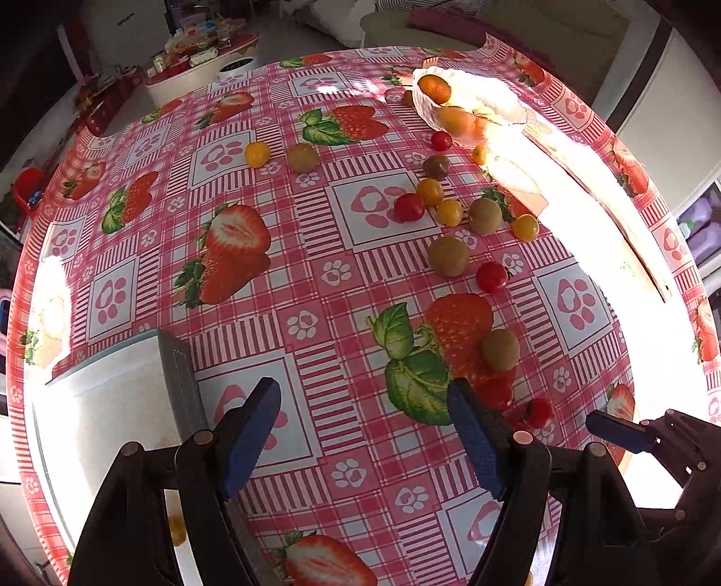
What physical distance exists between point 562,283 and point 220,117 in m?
0.409

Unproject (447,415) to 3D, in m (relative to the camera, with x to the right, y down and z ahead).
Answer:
(0.050, 0.064, 0.151)

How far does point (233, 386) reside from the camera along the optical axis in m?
0.154

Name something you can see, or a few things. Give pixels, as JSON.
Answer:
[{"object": "sofa", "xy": [450, 27]}]

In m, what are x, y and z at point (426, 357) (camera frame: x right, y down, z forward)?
(0.038, 0.030, 0.163)

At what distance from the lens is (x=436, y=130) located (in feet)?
0.758

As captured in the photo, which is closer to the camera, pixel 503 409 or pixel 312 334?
pixel 503 409

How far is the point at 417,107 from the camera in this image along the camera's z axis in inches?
8.69

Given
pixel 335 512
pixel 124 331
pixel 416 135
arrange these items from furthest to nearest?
pixel 416 135, pixel 124 331, pixel 335 512

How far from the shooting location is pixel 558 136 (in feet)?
0.851

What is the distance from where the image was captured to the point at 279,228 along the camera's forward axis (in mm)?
193

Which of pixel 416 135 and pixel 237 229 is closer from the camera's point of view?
pixel 237 229

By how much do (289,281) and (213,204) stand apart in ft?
0.359

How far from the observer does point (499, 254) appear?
189mm

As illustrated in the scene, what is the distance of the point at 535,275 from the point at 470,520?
0.180m

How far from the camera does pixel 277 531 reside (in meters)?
0.123

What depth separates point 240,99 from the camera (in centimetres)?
26.8

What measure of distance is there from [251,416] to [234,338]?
0.095 m
